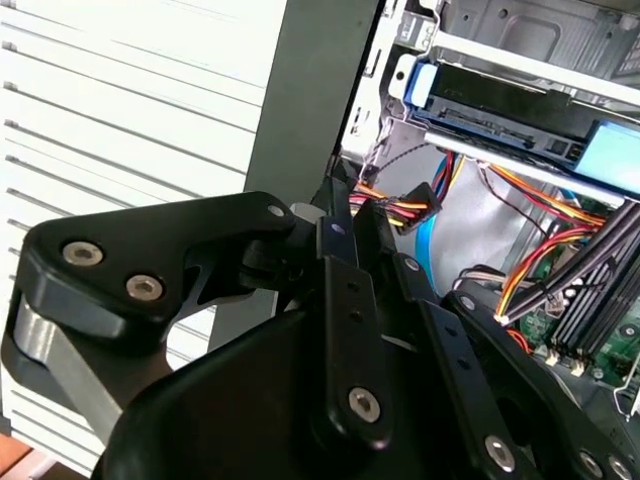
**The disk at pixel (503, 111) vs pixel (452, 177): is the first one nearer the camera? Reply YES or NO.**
YES

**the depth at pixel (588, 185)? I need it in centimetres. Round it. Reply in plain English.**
Pixel (588, 185) lies at roughly 17 cm from the camera.

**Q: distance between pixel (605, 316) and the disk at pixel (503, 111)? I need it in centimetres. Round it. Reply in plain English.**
The distance of pixel (605, 316) from the disk at pixel (503, 111) is about 23 cm.

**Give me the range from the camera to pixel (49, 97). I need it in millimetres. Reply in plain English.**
The estimated depth of pixel (49, 97) from the camera is 402 mm.

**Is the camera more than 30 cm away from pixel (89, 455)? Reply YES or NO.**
YES

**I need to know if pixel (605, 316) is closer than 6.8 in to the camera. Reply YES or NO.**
NO

